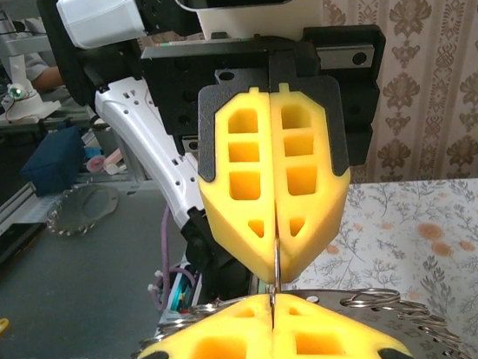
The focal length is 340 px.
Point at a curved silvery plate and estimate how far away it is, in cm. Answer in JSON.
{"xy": [83, 204], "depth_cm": 70.2}
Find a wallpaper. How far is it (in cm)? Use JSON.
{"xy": [459, 115], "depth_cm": 66.0}
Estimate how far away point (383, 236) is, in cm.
54.7
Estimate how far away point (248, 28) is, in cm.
15.2
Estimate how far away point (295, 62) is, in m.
0.131
